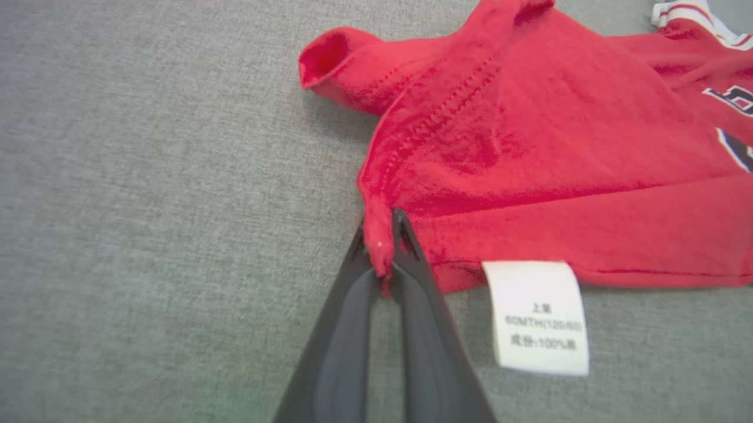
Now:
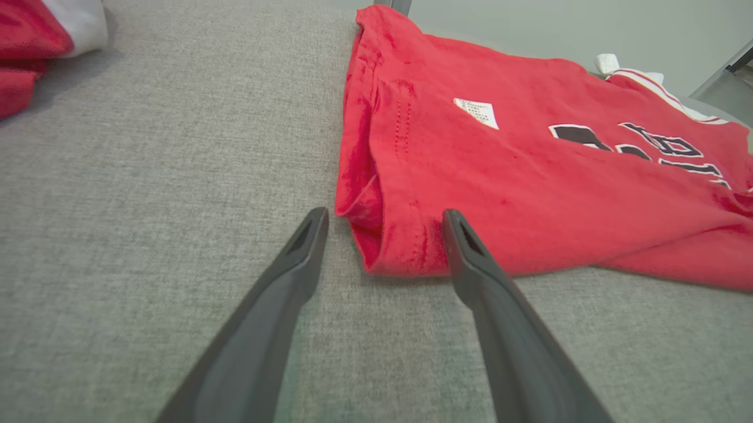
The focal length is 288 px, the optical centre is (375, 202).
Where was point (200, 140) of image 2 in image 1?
out of view
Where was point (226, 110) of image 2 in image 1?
out of view
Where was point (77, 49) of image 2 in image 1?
out of view
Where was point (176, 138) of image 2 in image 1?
out of view
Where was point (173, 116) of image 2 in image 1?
out of view
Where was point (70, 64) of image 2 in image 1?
out of view
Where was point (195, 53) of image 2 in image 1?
out of view
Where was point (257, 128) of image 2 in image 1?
out of view
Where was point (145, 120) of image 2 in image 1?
out of view
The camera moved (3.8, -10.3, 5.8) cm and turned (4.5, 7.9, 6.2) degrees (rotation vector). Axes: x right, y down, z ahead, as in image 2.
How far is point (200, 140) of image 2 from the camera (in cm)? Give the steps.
In image 1: out of view, so can't triangulate
Depth by eye ≈ 12.7 cm
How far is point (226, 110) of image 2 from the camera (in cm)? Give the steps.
In image 1: out of view, so can't triangulate
Depth by eye ≈ 14.1 cm
